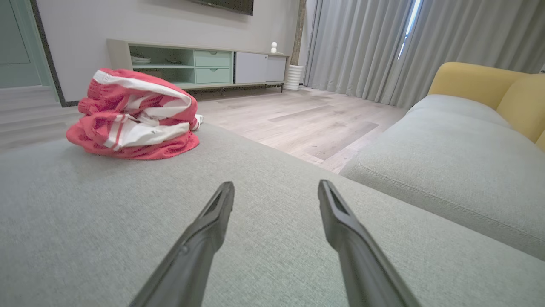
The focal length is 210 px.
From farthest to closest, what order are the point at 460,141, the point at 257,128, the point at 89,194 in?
1. the point at 257,128
2. the point at 460,141
3. the point at 89,194

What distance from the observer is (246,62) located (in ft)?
7.597

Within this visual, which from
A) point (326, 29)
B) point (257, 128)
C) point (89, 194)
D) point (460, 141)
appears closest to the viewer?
point (89, 194)

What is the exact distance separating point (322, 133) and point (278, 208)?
1532 mm

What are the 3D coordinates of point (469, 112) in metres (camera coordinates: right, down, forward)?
(1.195, -0.349, 1.225)

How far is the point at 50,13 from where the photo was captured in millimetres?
1316

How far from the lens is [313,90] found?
3.544 m

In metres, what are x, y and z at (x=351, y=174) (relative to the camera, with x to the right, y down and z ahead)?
(0.191, 0.010, 0.508)

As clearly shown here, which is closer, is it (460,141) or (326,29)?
(460,141)

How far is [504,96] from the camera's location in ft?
5.726

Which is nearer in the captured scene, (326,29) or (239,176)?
(239,176)

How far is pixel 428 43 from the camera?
2.666 m

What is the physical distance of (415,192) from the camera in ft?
1.386

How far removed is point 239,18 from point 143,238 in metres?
2.929

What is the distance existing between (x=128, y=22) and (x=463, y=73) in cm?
306.9

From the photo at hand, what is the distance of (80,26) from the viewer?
1.472 metres

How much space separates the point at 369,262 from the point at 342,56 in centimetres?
397.5

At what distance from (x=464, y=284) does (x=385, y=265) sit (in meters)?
0.193

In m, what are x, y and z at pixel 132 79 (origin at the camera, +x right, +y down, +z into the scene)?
(-0.217, -0.140, 0.317)

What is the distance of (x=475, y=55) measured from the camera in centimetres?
242.2

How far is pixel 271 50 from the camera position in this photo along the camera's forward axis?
287.0 centimetres

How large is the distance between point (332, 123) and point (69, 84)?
219.3 cm

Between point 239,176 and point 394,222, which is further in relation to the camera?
point 239,176
